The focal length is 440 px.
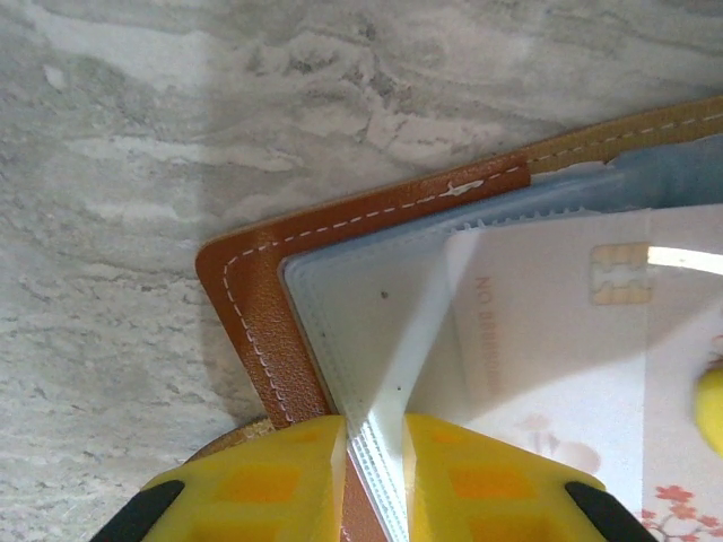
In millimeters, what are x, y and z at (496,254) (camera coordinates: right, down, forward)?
(22, -3, 75)

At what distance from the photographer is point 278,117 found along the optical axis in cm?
6.8

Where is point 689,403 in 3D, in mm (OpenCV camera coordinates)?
(69, 28, 93)

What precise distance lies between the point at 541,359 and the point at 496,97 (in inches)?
1.93

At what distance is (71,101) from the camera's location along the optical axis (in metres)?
0.063

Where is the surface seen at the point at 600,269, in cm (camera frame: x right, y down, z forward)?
(4.1, 0.0, 7.7)

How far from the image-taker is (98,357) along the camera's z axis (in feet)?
0.272

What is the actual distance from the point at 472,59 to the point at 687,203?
45 mm

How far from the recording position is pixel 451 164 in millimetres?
75

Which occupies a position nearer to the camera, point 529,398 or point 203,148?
point 203,148

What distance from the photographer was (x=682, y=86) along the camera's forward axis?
7.4 centimetres

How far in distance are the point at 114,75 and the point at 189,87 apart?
0.010 metres

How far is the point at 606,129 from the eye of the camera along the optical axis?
7.4 cm

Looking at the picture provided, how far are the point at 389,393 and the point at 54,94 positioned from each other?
7.3 cm

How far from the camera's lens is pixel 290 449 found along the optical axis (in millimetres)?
73

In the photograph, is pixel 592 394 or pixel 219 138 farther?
pixel 592 394

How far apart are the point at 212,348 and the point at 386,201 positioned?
44mm

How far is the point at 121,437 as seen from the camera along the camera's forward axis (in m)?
0.093

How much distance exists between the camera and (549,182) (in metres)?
0.074

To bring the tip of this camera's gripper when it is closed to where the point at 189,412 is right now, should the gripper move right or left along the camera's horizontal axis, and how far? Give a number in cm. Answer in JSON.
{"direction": "left", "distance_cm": 3.8}

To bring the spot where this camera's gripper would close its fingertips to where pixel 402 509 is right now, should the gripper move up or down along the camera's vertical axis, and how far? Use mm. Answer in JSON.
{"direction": "down", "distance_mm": 21}

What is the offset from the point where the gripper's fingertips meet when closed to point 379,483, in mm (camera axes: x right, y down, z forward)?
(1, 13, 6)

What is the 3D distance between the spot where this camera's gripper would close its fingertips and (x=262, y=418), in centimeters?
2.4

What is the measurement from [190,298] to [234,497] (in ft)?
0.114
